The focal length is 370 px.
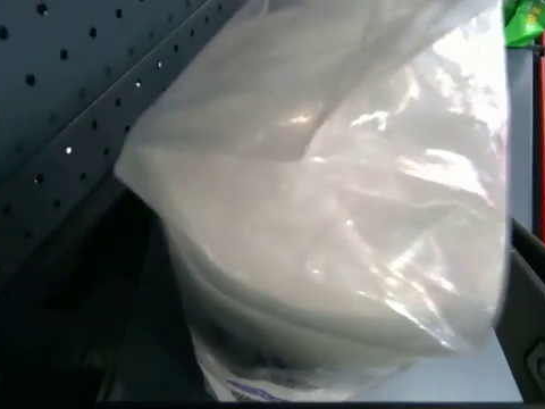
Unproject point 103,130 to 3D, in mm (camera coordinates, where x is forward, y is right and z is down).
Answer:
(248, -112, -49)

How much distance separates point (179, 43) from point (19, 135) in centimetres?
15.2

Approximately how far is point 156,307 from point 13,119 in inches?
4.82

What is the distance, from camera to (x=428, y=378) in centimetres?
18.0

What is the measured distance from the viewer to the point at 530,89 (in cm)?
31.4

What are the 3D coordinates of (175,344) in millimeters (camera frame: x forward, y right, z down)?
(199, -52, 76)

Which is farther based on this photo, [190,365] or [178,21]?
[178,21]

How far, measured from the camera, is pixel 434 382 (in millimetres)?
179

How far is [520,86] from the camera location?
31.5 cm

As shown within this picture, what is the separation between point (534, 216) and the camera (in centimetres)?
23.9

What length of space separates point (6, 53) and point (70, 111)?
0.156 feet

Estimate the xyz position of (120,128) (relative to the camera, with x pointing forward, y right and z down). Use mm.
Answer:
(262, -106, -52)

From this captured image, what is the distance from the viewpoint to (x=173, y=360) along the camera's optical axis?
0.638 ft

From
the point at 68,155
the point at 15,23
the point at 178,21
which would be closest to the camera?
the point at 15,23

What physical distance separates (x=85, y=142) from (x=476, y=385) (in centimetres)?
26.0

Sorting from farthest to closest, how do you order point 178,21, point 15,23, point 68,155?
point 178,21
point 68,155
point 15,23

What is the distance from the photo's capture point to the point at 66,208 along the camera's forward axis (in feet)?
0.776

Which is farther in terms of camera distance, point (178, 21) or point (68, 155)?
point (178, 21)

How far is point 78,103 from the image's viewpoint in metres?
0.223

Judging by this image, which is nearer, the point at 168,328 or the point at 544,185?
the point at 168,328

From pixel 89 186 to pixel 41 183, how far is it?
3.6cm

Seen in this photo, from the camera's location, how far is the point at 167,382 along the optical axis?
0.619 ft
